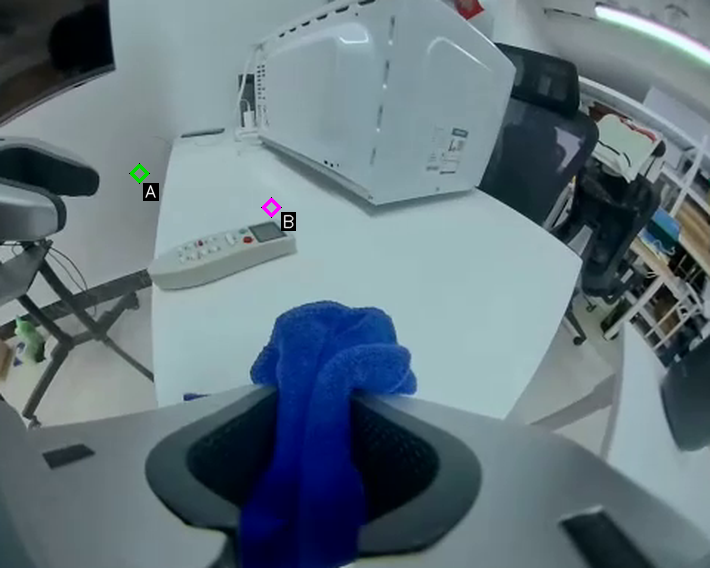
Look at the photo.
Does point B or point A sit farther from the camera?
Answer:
point A
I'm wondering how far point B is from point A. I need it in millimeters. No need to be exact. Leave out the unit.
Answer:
947
